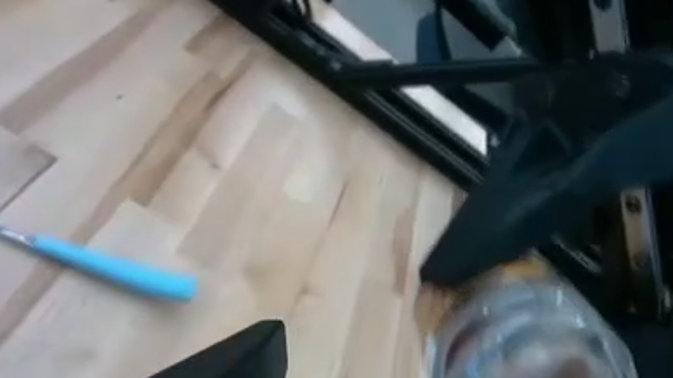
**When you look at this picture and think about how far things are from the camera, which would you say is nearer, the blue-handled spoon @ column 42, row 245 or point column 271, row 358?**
point column 271, row 358

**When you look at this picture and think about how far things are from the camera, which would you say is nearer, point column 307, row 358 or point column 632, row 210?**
point column 632, row 210

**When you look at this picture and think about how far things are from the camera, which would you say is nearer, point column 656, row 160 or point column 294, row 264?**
point column 656, row 160

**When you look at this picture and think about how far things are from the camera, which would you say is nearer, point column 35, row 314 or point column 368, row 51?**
point column 35, row 314

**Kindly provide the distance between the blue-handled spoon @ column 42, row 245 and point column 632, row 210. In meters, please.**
0.305m

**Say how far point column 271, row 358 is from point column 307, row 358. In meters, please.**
0.299m

